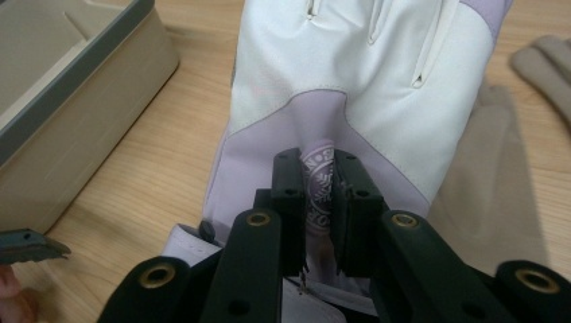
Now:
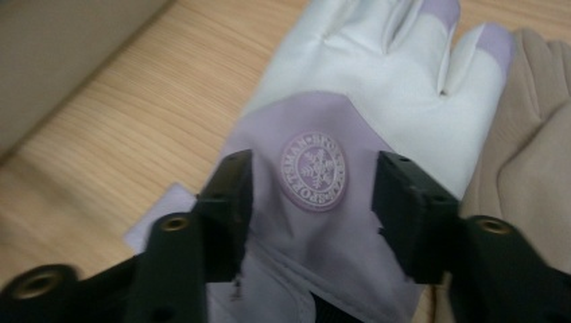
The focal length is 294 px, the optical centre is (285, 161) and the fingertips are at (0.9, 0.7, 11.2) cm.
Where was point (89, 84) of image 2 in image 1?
[122, 142]
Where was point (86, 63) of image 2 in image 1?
[119, 128]
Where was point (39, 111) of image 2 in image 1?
[89, 168]
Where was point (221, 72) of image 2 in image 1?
[223, 120]
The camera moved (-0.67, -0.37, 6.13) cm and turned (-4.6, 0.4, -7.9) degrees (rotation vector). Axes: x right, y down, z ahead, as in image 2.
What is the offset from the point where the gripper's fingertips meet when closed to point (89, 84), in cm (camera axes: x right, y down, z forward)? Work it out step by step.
In image 1: (122, 142)
Lens distortion: small
With the camera's turn undone = (122, 142) rotated by (4.6, -0.4, 7.9) degrees = (123, 95)
Shift in x = 123 - 89 = 34 px
Pixels from centre = 123 - 285 = -162 px
Depth = (focal length × move right - pixels from centre × move ahead) / shift = (294 × (-0.67) - (-162) × 6.13) / 34 = (-196.98 - (-993.06)) / 34 = 796.08 / 34 = 23.4 cm
Right of the camera = (x - centre x) × depth / focal length = (89 - 285) × 23.4 / 294 = -15.6 cm
Down from the camera = (y - centre y) × depth / focal length = (84 - 161) × 23.4 / 294 = -6.1 cm
Offset = (right, down, depth) - fingertips = (-15.6, -6.1, 23.4) - (0.9, 0.7, 11.2) = (-16.5, -6.8, 12.2) cm
Between the fingers? no
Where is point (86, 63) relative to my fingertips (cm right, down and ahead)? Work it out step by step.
In image 1: (119, 128)
Lens distortion: small
With the camera's turn undone = (119, 128) rotated by (4.6, -0.4, 7.9) degrees = (122, 80)
Shift in x = 122 - 86 = 36 px
Pixels from centre = 122 - 285 = -163 px
Depth = (focal length × move right - pixels from centre × move ahead) / shift = (294 × (-0.67) - (-163) × 6.13) / 36 = (-196.98 - (-999.19)) / 36 = 802.21 / 36 = 22.3 cm
Right of the camera = (x - centre x) × depth / focal length = (86 - 285) × 22.3 / 294 = -15.1 cm
Down from the camera = (y - centre y) × depth / focal length = (63 - 161) × 22.3 / 294 = -7.4 cm
Offset = (right, down, depth) - fingertips = (-15.1, -7.4, 22.3) - (0.9, 0.7, 11.2) = (-16.0, -8.1, 11.1) cm
Between the fingers? no
